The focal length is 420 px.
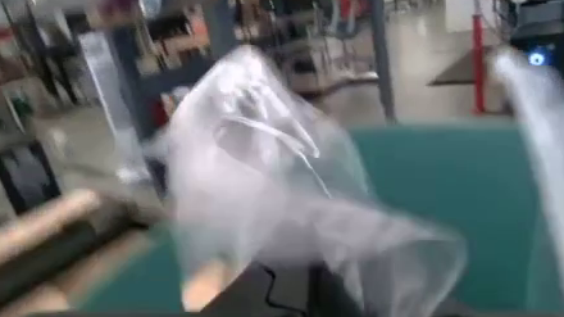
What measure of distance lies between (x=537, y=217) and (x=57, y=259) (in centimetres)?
38.9

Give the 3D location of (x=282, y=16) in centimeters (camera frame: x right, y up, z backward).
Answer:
(0.1, 73.1, -214.1)

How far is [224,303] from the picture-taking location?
6.0 cm

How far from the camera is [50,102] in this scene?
4.10m

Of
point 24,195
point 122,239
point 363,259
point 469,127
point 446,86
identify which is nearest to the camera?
point 363,259

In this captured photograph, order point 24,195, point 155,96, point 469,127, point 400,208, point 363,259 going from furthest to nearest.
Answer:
point 24,195 > point 155,96 > point 400,208 > point 469,127 > point 363,259

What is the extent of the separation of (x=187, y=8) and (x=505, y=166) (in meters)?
1.22

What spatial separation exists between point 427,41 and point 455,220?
4.34m

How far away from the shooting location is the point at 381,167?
20.5 cm

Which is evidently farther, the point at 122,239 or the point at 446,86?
the point at 446,86

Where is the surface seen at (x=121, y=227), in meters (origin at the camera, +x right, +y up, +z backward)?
(-0.166, -0.071, -0.423)

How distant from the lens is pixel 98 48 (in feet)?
8.17

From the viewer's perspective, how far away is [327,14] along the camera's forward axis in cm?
238.2

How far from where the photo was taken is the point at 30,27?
3.92 m

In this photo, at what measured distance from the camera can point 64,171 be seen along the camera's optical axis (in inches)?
128.64

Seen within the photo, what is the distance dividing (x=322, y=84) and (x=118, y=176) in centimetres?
168.0

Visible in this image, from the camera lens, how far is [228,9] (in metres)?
1.24

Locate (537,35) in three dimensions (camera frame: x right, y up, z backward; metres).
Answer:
(1.306, 0.629, -2.151)

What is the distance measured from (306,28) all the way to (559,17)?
4.388 feet

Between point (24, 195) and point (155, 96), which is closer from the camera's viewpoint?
point (155, 96)

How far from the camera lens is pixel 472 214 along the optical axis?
18.8 centimetres

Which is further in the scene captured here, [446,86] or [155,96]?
[446,86]

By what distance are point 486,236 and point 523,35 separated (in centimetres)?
242.4
